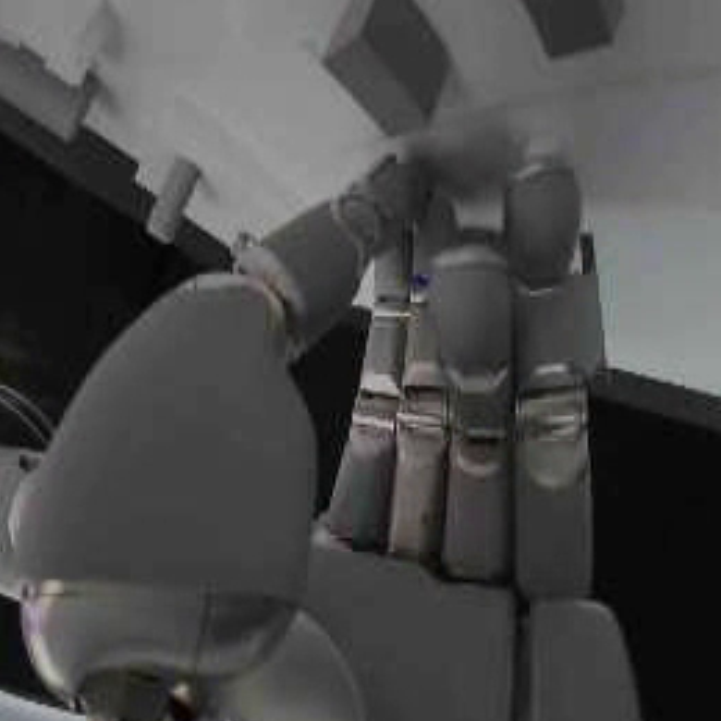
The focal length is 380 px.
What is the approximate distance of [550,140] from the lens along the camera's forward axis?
0.09m

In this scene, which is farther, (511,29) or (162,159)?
(162,159)

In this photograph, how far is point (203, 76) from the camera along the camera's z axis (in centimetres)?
12.0

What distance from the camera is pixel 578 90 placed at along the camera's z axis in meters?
0.07

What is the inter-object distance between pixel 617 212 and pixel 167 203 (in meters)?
0.19

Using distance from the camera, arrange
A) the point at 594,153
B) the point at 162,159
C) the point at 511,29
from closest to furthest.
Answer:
1. the point at 511,29
2. the point at 594,153
3. the point at 162,159

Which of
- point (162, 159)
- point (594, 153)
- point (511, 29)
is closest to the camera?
point (511, 29)

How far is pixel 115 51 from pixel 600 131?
182 millimetres

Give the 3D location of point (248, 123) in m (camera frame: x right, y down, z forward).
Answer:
(-0.046, -0.080, 0.141)

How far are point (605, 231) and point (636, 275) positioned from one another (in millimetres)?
24

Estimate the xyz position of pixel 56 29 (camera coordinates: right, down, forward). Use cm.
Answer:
(-10.4, -9.3, 8.3)

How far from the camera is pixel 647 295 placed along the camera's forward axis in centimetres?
11.9

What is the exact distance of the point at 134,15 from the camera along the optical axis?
0.315ft

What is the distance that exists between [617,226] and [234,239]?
24.9 cm

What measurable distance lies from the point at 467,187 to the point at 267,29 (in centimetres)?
7.4

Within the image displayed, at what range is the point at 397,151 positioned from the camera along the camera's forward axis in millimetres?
120

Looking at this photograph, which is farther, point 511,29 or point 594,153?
point 594,153

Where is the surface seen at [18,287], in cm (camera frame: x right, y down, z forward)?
(-99.6, -16.0, 80.1)

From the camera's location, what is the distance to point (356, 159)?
0.443 ft

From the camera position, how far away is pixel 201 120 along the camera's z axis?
145 millimetres

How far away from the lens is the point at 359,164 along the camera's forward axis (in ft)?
0.45

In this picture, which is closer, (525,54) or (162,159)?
(525,54)

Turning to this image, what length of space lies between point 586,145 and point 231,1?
10.0cm
